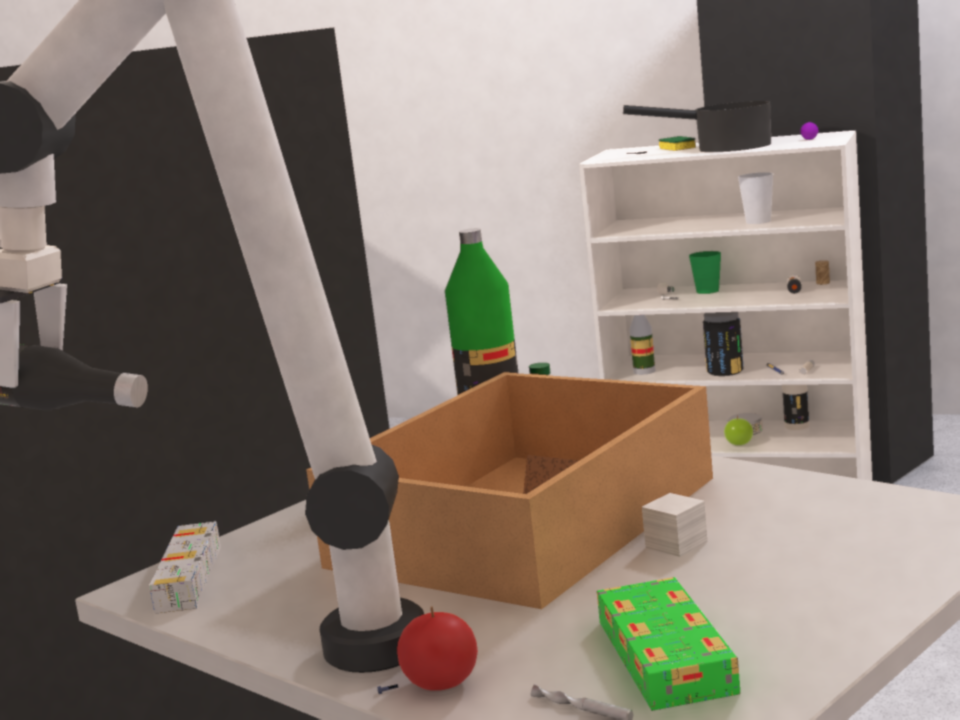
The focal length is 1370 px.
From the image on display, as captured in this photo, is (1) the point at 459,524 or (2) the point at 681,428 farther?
(2) the point at 681,428

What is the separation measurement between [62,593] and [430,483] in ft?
2.164

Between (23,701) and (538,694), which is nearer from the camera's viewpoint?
(538,694)

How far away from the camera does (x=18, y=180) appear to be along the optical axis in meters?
1.218

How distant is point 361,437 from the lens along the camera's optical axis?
1.283 meters

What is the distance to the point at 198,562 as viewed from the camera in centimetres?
153.9

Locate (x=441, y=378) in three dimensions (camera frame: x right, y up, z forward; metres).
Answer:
(-0.125, -0.060, 4.463)

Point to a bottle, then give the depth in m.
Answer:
(68, 382), 1.265 m

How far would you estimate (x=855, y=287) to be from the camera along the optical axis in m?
3.136

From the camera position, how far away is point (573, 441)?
1804 millimetres

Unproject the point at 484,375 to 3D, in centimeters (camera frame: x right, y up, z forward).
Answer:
(0.6, -2.1, 185.1)

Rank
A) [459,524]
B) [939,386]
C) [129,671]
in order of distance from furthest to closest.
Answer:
[939,386], [129,671], [459,524]

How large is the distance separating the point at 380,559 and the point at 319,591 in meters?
0.229

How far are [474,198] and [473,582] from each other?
2907mm

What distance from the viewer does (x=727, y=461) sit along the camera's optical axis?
1763 mm

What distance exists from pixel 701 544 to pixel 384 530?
394mm

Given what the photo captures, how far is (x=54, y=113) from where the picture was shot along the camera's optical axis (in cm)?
120.9

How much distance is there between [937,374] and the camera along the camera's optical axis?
392.0 cm
